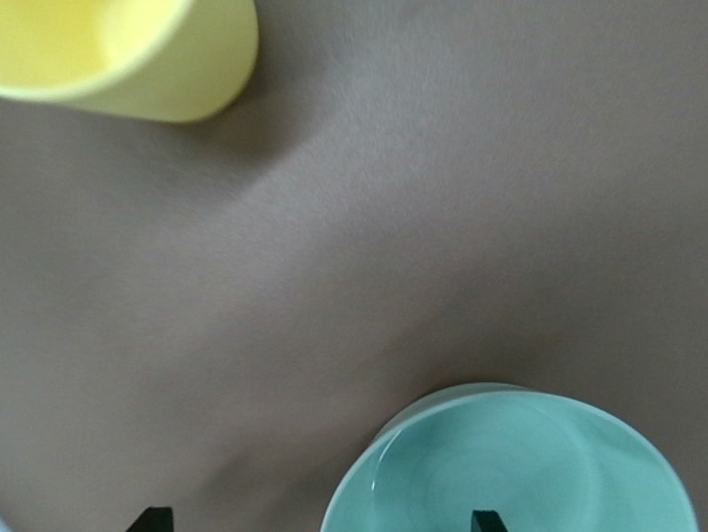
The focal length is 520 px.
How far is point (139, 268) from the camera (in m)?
0.19
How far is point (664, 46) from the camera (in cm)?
17.1
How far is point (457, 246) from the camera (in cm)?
18.8
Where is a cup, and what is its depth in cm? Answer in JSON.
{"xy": [597, 512], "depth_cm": 19.8}
